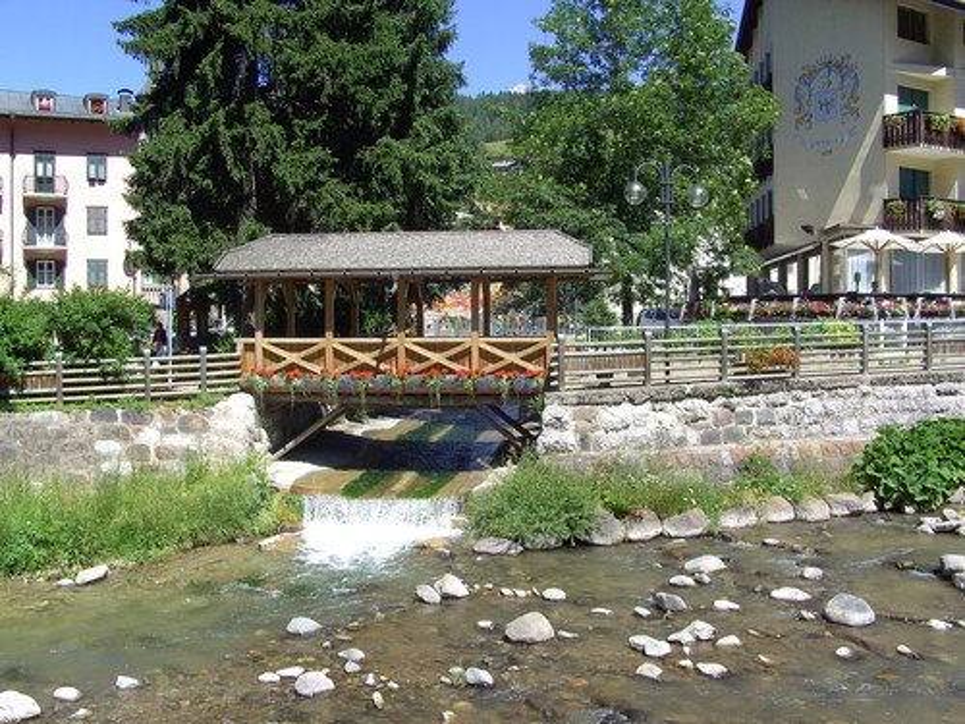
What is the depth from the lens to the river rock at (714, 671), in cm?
1137.5
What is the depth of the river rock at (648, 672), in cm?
1140.6
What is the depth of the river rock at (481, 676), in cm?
1128.1
